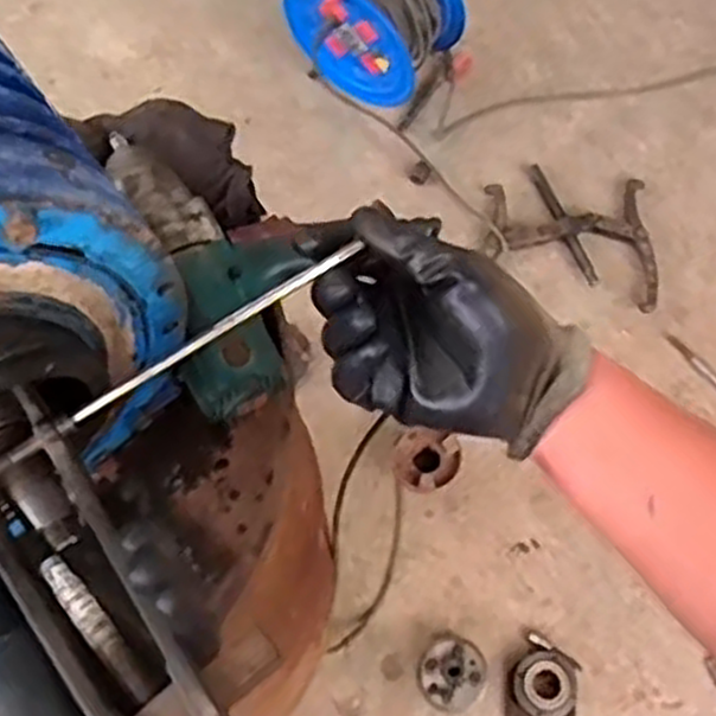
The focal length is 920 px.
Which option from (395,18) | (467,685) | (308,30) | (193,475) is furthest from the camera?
(308,30)

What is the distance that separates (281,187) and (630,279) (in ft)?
2.45

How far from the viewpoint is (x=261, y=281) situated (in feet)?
2.31

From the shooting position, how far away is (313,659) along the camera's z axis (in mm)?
1442

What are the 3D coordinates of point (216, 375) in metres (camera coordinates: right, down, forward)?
(-0.101, 0.012, 0.663)

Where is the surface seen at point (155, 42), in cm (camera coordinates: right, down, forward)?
(-45.9, -71.8, 207.9)

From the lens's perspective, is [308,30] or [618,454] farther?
[308,30]

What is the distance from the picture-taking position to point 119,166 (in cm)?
74.5

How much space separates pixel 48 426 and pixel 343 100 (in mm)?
1618

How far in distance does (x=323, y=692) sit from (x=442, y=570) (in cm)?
28.0

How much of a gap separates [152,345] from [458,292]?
19.4 centimetres

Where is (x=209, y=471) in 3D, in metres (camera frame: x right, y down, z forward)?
(-0.114, 0.087, 0.716)

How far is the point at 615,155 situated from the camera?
6.582ft

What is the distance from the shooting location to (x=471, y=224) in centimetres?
188.2

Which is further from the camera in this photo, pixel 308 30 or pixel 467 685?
pixel 308 30

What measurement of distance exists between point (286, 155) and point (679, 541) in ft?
5.26

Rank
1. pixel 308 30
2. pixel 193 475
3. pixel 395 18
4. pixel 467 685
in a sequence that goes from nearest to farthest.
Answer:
pixel 193 475 → pixel 467 685 → pixel 395 18 → pixel 308 30

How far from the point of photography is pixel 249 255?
2.327 ft

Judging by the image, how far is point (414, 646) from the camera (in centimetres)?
153.4

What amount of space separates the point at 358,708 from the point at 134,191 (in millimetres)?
1051

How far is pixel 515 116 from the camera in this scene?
2043mm

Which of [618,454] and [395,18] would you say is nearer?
[618,454]

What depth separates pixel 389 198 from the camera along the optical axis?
1920mm
